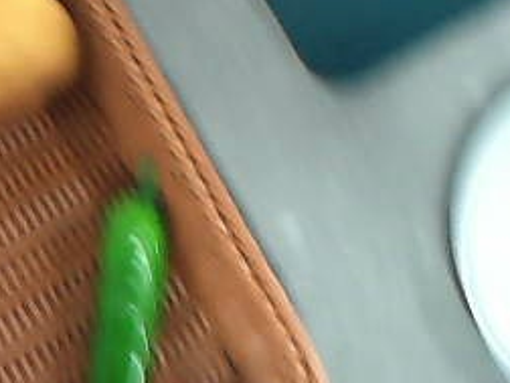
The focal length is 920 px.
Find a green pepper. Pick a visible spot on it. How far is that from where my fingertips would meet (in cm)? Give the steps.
Where the fingertips would meet: at (338, 297), depth ≈ 12.3 cm
Green pepper: at (134, 278), depth ≈ 42.2 cm
Forward = object depth - fingertip depth = 42.2 - 12.3 = 29.9 cm
Right of the fingertips ≈ -9.1 cm
Down from the fingertips ≈ 6.3 cm
Straight-line distance = sqrt(forward^2 + right^2 + down^2) = sqrt(29.9^2 + (-9.1)^2 + 6.3^2) = 31.9 cm
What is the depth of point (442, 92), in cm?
50.7
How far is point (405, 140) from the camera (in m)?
0.497
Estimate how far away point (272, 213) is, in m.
0.479
